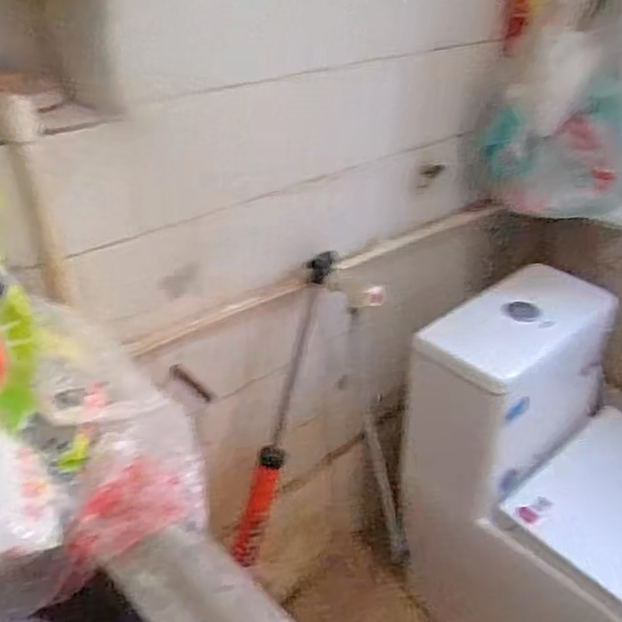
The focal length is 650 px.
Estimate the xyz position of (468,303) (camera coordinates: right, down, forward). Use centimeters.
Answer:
(25.7, -1.2, 106.0)

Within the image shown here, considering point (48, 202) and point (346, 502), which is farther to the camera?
point (346, 502)

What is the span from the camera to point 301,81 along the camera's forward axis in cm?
85.8

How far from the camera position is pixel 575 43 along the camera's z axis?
37.06 inches

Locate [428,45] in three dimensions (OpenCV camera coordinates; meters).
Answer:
(0.176, -0.397, 0.965)

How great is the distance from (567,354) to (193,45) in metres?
0.71

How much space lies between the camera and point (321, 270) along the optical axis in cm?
93.7

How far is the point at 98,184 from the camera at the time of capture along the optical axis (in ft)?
2.40

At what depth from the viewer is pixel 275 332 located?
979 millimetres

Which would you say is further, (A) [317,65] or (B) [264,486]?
(B) [264,486]

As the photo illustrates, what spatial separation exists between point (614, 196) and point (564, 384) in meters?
0.31

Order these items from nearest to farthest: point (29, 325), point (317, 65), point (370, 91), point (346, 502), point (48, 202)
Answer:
point (29, 325) → point (48, 202) → point (317, 65) → point (370, 91) → point (346, 502)

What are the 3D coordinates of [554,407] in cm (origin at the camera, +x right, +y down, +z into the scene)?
(40.2, 15.9, 107.7)

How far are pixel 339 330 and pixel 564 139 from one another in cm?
46.6

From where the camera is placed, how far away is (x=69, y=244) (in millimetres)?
723

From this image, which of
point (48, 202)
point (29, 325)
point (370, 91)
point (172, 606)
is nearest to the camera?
point (172, 606)

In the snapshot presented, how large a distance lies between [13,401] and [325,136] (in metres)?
0.56

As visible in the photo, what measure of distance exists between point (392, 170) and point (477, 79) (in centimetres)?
19.4

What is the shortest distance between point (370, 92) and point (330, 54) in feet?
0.35

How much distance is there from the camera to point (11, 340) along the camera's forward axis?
1.916ft

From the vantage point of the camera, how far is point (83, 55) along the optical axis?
691 mm

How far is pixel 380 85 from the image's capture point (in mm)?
954

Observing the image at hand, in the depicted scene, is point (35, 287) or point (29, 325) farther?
point (35, 287)
